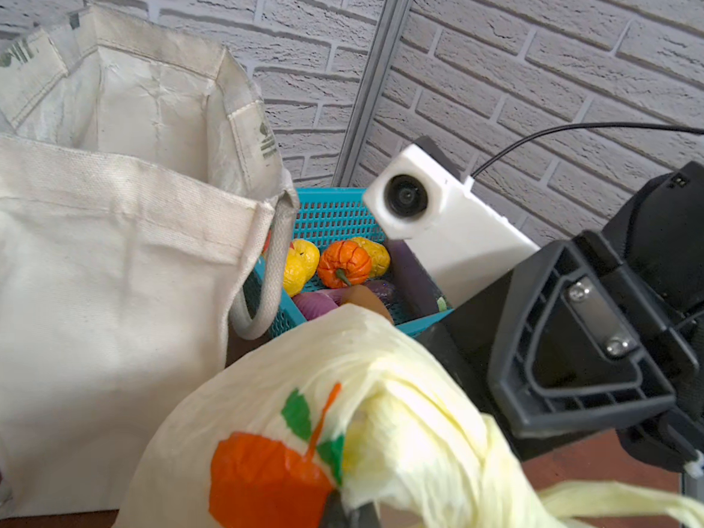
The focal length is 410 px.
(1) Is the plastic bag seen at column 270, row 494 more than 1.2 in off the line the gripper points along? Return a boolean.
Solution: false
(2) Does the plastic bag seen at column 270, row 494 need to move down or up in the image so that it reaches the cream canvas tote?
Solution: up
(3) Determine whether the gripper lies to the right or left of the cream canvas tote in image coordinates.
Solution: right
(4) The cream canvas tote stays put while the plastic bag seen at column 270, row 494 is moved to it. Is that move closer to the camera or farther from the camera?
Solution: farther
